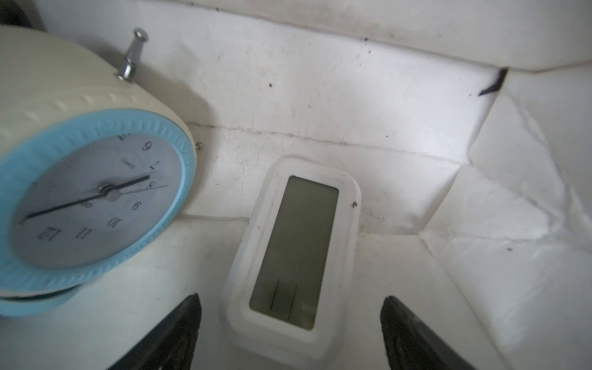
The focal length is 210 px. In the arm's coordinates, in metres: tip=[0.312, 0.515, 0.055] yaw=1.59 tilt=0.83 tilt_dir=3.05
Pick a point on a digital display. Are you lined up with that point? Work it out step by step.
Digital display: pixel (294, 249)
Where the gripper would land if lowered vertically: (290, 304)
Gap right in the picture ~ 0.001 m
Gap up in the picture ~ 0.022 m
Picture right, in the arm's axes = (cos(yaw), sin(yaw)) = (cos(1.59), sin(1.59)) = (-0.019, 1.000)
Picture up, in the arm's axes = (-sin(yaw), cos(yaw)) = (-1.000, -0.019)
Move = gap right * picture right + gap up * picture up = 0.001 * (-0.019, 1.000) + 0.022 * (-1.000, -0.019) = (-0.022, 0.001) m
Target = tip + move = (0.312, 0.515) + (-0.022, 0.001) = (0.290, 0.516) m
Distance to move = sqrt((-0.022)**2 + 0.001**2) = 0.022 m
Lined up (within 0.02 m)? 0.022 >= 0.02, so no
